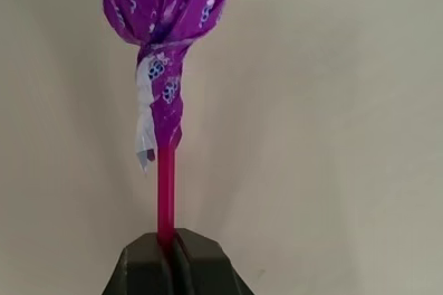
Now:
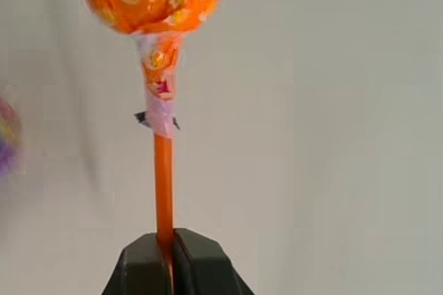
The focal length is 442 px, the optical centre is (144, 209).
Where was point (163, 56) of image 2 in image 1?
moved
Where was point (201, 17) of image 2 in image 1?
moved
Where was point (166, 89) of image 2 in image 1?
moved
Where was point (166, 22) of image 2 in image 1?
moved
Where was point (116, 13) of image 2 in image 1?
moved
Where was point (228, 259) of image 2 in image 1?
on the gripper
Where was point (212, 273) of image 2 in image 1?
on the gripper
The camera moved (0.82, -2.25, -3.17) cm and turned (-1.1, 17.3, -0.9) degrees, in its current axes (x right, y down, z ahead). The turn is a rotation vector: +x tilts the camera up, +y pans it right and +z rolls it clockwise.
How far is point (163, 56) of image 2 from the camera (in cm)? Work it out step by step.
Match in image 1: it moved, so can't triangulate
Estimated depth: about 8.7 cm
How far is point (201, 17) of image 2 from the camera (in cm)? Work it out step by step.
Match in image 1: it moved, so can't triangulate
Estimated depth: about 8.5 cm
